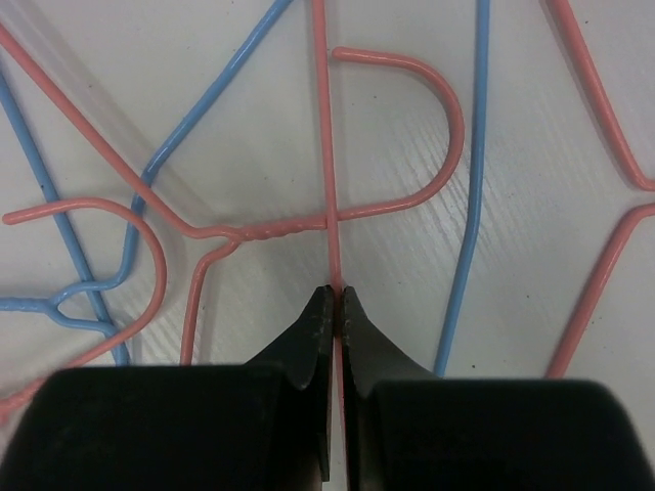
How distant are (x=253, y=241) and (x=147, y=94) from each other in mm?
66

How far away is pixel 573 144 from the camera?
0.142m

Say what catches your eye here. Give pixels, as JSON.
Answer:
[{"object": "straight pink wire", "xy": [325, 153]}]

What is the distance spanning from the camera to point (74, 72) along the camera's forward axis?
145 millimetres

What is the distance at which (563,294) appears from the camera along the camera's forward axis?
14.9cm

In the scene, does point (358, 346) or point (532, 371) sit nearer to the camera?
point (358, 346)

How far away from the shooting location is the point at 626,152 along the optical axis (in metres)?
0.141

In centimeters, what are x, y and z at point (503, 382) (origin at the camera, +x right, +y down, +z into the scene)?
(1.4, 1.1, 3.3)

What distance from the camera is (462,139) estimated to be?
14.3 centimetres

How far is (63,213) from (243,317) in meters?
0.079

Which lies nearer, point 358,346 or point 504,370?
point 358,346

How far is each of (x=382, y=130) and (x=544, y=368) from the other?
110 millimetres

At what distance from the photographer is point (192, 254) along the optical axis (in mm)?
151

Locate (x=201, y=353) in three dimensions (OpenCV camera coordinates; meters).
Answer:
(-0.051, 0.042, 0.155)

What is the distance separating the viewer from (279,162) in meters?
0.146

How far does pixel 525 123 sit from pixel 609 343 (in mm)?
89

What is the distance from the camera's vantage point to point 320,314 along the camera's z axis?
114 millimetres

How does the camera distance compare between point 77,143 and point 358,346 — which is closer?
point 358,346
